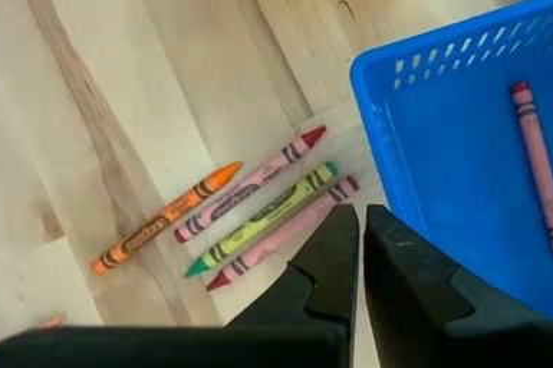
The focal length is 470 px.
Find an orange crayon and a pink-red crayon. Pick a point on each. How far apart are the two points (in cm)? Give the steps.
Orange crayon: at (216, 181), depth ~ 23.3 cm
Pink-red crayon: at (522, 97), depth ~ 22.1 cm
Gap across the image ~ 15.3 cm
Depth gap = 23.3 - 22.1 = 1.2 cm
Total distance = sqrt(gap across the image**2 + depth gap**2) = sqrt(15.3**2 + 1.2**2) = 15.3 cm
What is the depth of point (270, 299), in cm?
6.5
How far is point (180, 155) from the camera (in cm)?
23.9
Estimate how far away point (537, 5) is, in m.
0.17
